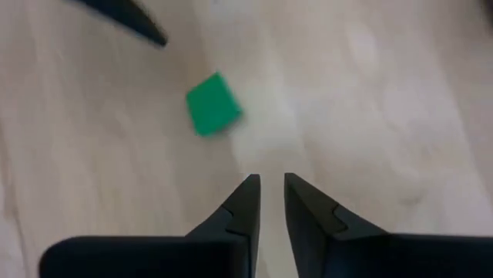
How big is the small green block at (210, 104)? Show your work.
Physical size ≈ 3.3 cm
Opposite edges: (199, 85), (223, 128)
Apparent size = sqrt((223 - 199)^2 + (128 - 85)^2) = 49 px
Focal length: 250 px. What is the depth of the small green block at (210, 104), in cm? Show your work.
Depth = focal length * physical size / apparent size = 250 * 3.3 / 49 = 16.8 cm
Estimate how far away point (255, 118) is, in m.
0.17
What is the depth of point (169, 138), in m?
0.18
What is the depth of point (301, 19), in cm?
17.0
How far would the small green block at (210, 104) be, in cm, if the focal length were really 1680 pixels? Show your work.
Depth = focal length * physical size / apparent size = 1680 * 3.3 / 49 = 113.1 cm
